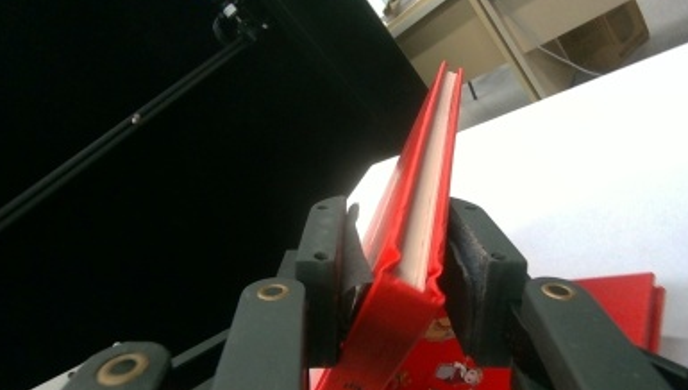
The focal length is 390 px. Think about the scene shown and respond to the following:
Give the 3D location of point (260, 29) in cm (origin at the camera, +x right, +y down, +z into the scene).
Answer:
(-29.8, -59.0, 140.3)

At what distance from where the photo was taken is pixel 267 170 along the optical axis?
1.36m

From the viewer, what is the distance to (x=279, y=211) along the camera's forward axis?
135.2 centimetres

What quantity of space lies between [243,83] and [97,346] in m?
0.91

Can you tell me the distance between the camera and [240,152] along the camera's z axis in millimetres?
1316

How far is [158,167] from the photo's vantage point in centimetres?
116.2

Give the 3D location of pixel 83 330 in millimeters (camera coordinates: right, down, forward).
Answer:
(-655, 339, 985)

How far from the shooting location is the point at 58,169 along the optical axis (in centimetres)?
102.1

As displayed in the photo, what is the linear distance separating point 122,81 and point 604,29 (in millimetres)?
1811

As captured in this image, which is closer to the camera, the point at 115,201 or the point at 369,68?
the point at 115,201

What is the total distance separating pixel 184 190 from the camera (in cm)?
119.1

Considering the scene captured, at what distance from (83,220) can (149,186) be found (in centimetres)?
18.4

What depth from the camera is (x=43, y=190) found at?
994 mm

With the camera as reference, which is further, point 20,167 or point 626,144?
point 20,167

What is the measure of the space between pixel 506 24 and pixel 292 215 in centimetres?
109.4

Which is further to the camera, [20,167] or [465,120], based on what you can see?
[465,120]

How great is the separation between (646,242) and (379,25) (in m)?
1.33

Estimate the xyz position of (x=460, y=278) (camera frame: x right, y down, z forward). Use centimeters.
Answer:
(2.4, 1.7, 8.1)

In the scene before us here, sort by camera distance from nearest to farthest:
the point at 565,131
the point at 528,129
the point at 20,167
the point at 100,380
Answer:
the point at 100,380 → the point at 565,131 → the point at 528,129 → the point at 20,167

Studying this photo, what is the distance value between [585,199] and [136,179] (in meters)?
1.15

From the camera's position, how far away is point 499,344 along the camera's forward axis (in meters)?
0.07

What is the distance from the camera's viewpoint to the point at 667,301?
0.593ft

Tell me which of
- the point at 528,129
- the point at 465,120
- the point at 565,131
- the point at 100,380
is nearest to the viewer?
the point at 100,380
